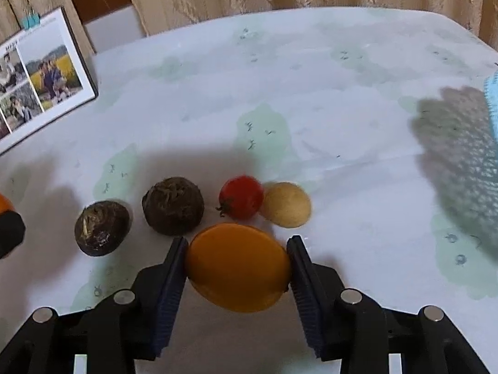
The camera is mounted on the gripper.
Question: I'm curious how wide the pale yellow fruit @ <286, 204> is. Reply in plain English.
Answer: I'd estimate 1 in.

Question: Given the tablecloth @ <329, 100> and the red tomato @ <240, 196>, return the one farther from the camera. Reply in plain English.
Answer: It's the tablecloth.

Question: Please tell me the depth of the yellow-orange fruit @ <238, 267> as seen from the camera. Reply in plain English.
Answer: It's roughly 4 in from the lens.

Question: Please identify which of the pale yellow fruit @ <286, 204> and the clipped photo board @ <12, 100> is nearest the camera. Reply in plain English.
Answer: The pale yellow fruit sits closer.

